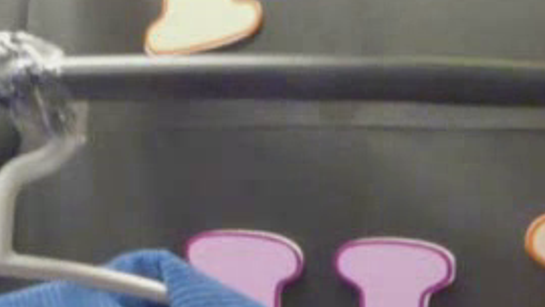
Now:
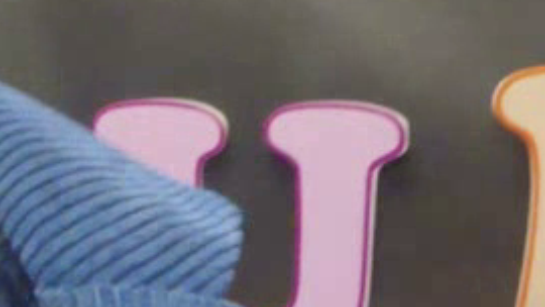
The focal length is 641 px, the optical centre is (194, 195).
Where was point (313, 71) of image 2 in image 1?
[376, 208]
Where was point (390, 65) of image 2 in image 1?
[440, 203]
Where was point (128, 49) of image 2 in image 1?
[217, 184]
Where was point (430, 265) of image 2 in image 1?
out of view
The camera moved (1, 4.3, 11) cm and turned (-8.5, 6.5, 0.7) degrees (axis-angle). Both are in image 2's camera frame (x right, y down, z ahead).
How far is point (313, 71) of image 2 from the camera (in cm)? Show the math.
Match in image 1: (376, 208)
Lens distortion: too large to triangulate
Depth by eye ≈ 56.3 cm
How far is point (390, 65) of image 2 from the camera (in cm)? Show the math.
Match in image 1: (440, 203)
Lens distortion: too large to triangulate
Depth by eye ≈ 53.0 cm
